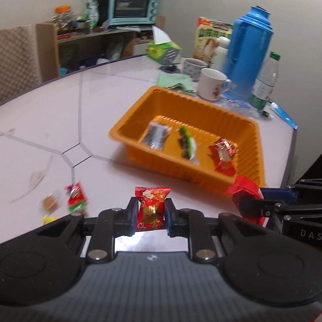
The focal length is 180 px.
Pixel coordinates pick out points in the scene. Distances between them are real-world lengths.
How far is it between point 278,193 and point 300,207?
57mm

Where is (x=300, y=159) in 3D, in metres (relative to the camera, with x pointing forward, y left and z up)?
(1.054, -1.007, 0.004)

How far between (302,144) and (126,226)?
1.358 m

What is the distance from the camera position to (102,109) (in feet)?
1.444

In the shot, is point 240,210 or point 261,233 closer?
point 261,233

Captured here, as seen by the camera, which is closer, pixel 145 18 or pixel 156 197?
pixel 156 197

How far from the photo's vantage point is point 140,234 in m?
0.260

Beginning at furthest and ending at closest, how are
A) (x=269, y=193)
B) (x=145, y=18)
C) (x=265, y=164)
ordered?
(x=145, y=18) → (x=265, y=164) → (x=269, y=193)

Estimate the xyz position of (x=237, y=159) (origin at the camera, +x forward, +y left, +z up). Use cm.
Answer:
(39.6, -17.4, 0.3)

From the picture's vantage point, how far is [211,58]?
2.254 ft

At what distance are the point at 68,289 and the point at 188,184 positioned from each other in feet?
1.000

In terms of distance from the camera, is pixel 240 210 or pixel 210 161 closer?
pixel 240 210

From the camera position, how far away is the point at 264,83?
0.454 meters

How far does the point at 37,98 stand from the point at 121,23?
3.180 ft

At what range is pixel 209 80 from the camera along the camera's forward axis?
0.497 m

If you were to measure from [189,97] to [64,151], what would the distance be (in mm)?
301

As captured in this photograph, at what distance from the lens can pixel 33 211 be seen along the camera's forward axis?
24.1cm

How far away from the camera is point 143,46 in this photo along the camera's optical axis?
121.9 centimetres

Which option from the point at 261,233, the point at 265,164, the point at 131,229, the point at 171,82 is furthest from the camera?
the point at 171,82

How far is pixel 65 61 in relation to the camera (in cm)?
111.9

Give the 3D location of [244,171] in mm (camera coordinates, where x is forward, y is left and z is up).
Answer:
(347, -168, -21)

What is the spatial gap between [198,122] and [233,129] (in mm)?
87

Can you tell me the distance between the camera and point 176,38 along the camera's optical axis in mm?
1233
